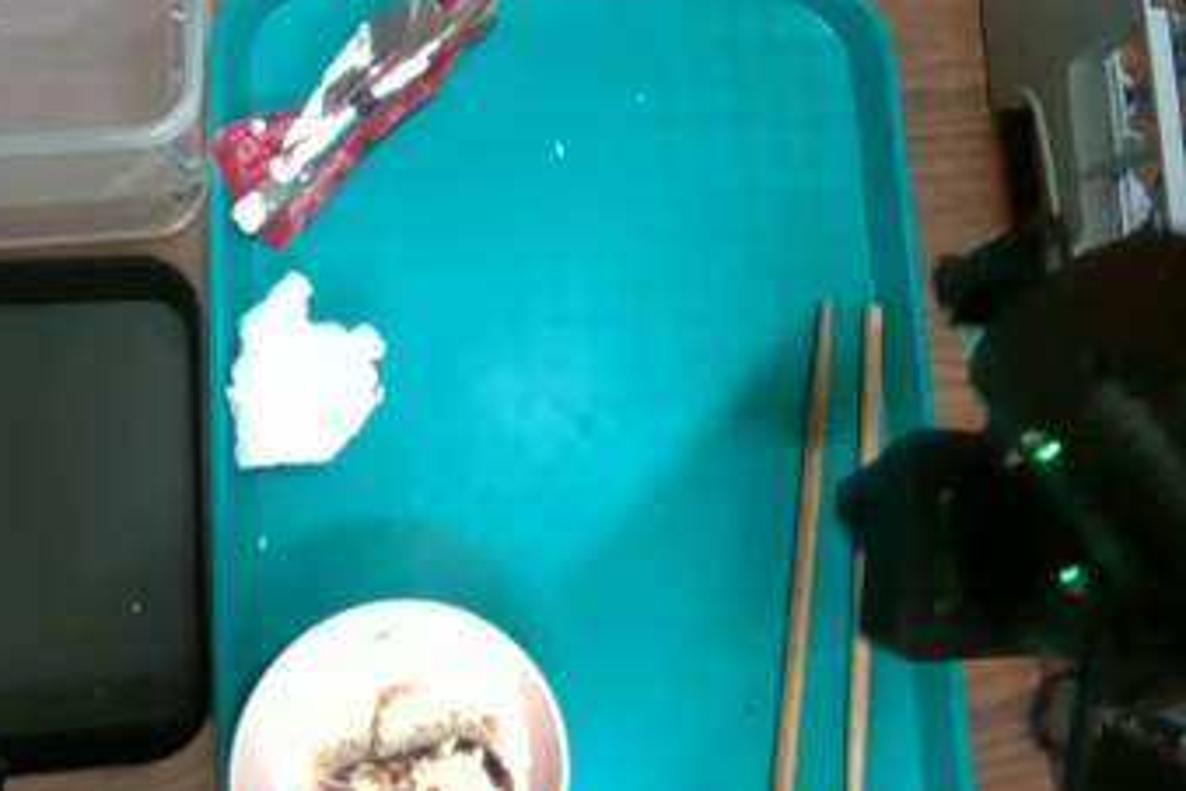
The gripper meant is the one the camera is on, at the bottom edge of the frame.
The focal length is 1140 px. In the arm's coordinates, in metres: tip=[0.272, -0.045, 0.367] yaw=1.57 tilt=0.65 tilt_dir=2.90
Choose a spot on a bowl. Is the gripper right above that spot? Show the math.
Bowl: pixel (397, 645)
Where the gripper would land: (382, 601)
Gap right in the image ≈ 0.007 m
Gap up in the image ≈ -0.017 m
Image right, in the arm's axes = (cos(yaw), sin(yaw)) = (cos(1.57), sin(1.57)) = (0.001, 1.000)
Image up, in the arm's axes = (-sin(yaw), cos(yaw)) = (-1.000, 0.001)
Move = gap right · image right + gap up · image up = 0.007 · (0.001, 1.000) + (-0.017) · (-1.000, 0.001) = (0.017, 0.007) m
Target = tip + move = (0.272, -0.045) + (0.017, 0.007) = (0.289, -0.038) m
Length of the move = √(0.017² + 0.007²) = 0.018 m
Lined up (within 0.02 m)? 0.018 < 0.02, so yes
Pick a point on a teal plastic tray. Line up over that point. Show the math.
Teal plastic tray: pixel (593, 239)
Where the gripper would land: (382, 601)
Gap right in the image ≈ 0.088 m
Gap up in the image ≈ 0.152 m
Image right, in the arm's axes = (cos(yaw), sin(yaw)) = (cos(1.57), sin(1.57)) = (0.001, 1.000)
Image up, in the arm's axes = (-sin(yaw), cos(yaw)) = (-1.000, 0.001)
Move = gap right · image right + gap up · image up = 0.088 · (0.001, 1.000) + 0.152 · (-1.000, 0.001) = (-0.152, 0.088) m
Target = tip + move = (0.272, -0.045) + (-0.152, 0.088) = (0.120, 0.043) m
Length of the move = √((-0.152)² + 0.088²) = 0.176 m
Lined up already (within 0.02 m)? 0.176 ≥ 0.02, so no
